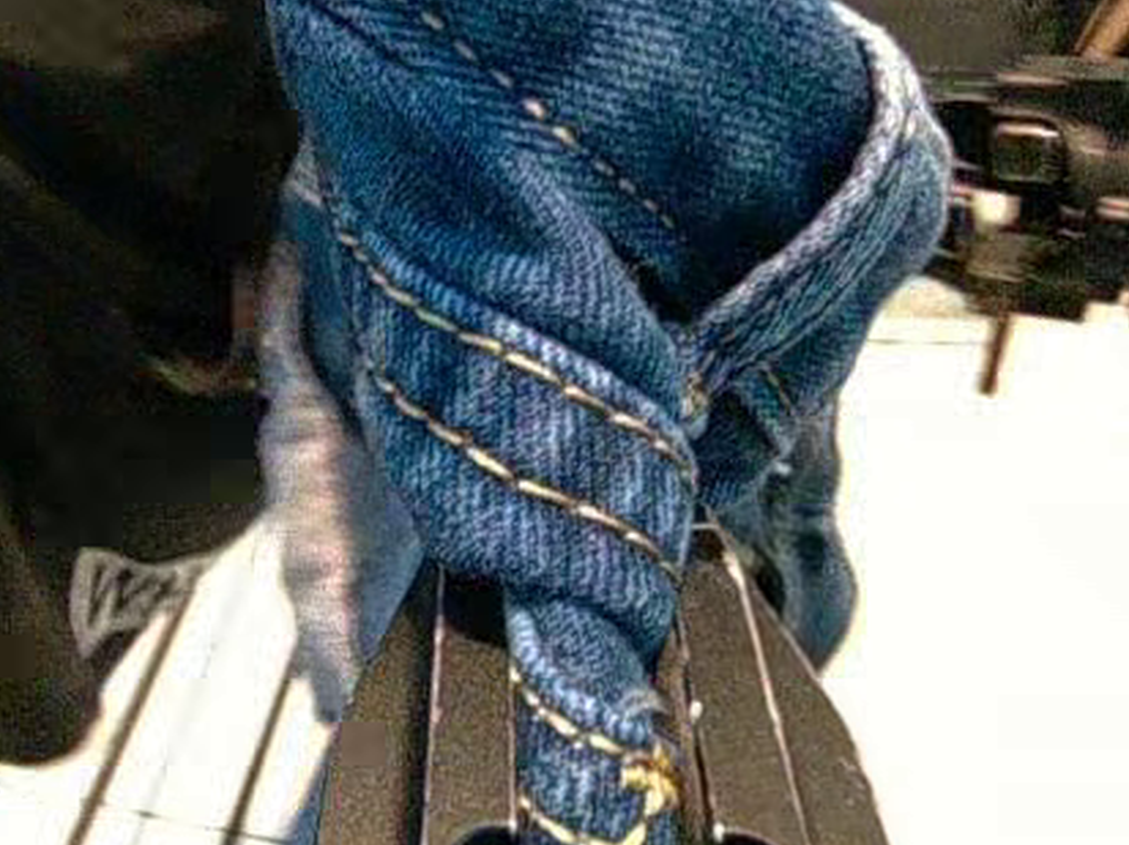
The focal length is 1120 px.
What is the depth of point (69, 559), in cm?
39.3
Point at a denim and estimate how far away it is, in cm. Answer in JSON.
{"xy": [632, 181], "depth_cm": 8.5}
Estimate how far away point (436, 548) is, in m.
0.078
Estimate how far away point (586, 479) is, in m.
0.076
